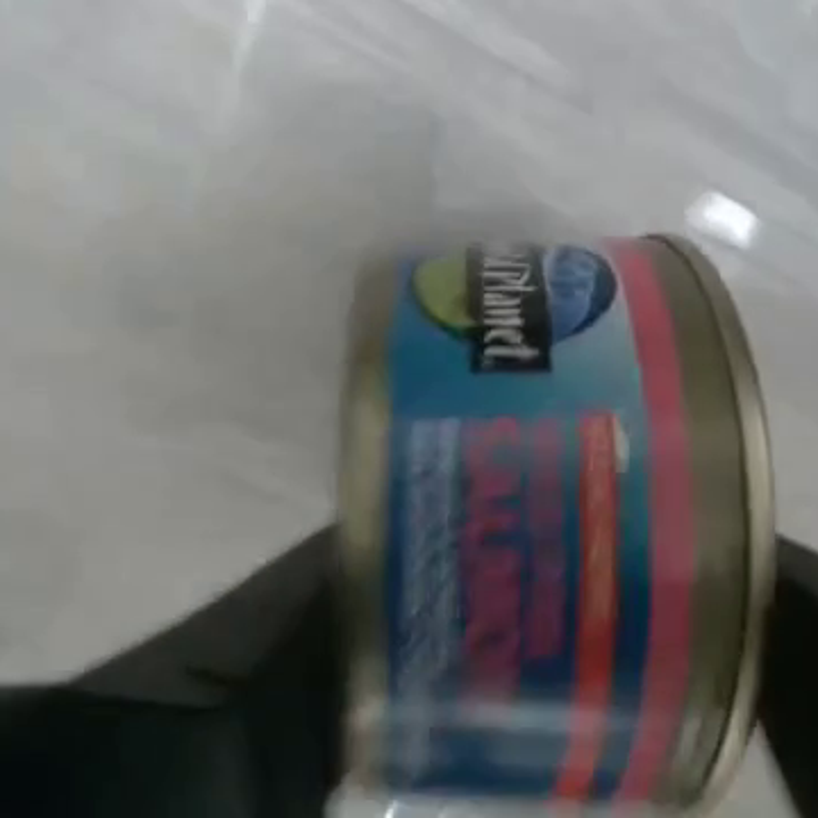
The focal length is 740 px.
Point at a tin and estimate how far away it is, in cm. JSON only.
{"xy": [551, 523], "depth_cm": 7.7}
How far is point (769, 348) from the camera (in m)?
0.162
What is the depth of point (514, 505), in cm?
7.7
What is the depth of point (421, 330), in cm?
8.6
